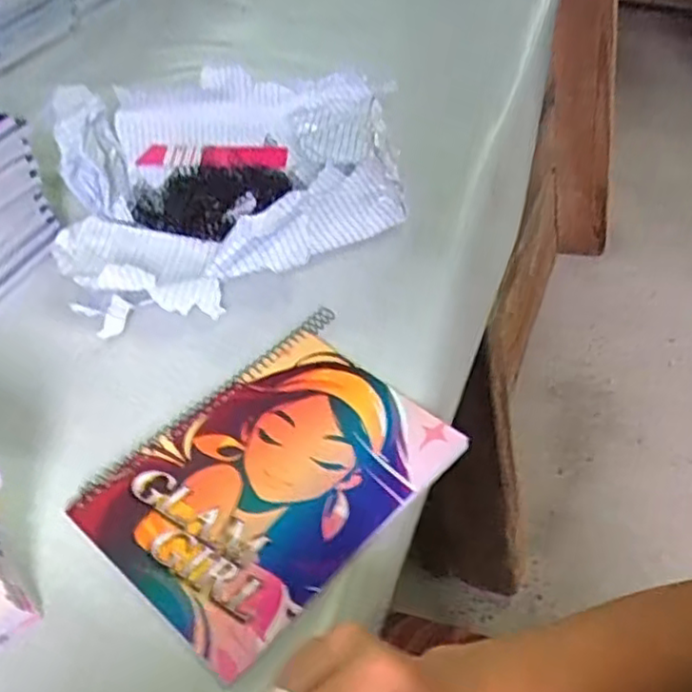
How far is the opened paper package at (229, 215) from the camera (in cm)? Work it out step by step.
Edges: (67, 189), (403, 189)
True size ≈ 27.6 cm
Size in the image = 403 − 67 = 336 px
Focal length ≈ 690 px
Depth = focal length × true size ÷ size in the image = 690 × 27.6 ÷ 336 = 56.7 cm
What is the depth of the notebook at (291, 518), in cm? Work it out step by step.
Edges: (144, 597), (371, 373)
True size ≈ 19.3 cm
Size in the image = √((371 − 144)² + (597 − 373)²) = 319 px
Depth = focal length × true size ÷ size in the image = 690 × 19.3 ÷ 319 = 41.7 cm
